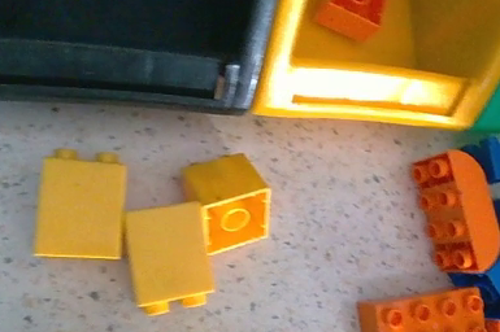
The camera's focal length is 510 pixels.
If the robot picked up the yellow brick at (x=82, y=192), which horizontal direction would it need to carry it to reach the yellow bin at (x=461, y=8)?
Right
For grasp planning: is the width of the yellow brick at (x=82, y=192) less than 60 mm?
Yes
If the robot picked up the yellow bin at (x=461, y=8), which way would it have to carry it in the image to reach the yellow brick at (x=82, y=192), down or up?
Down
